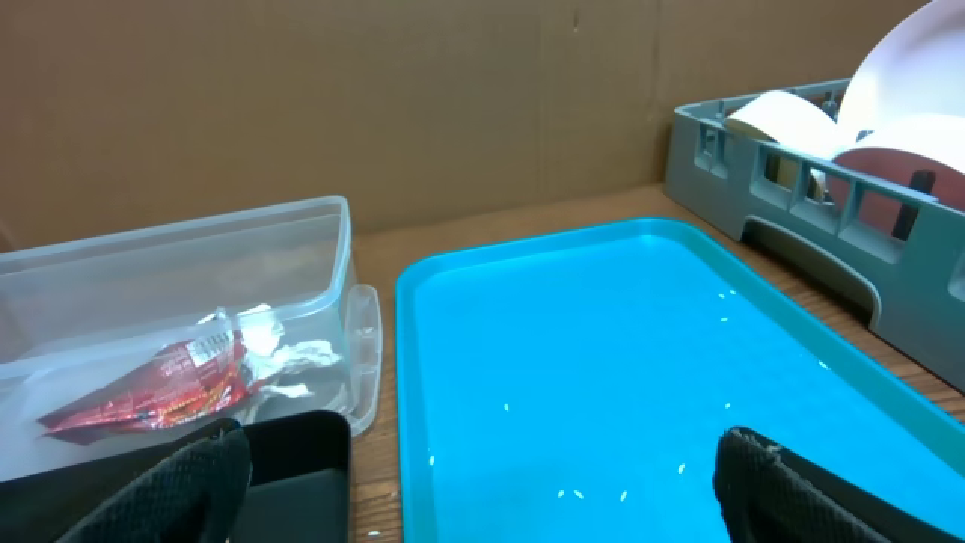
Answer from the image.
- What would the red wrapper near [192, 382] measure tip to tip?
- Approximately 13.0 cm
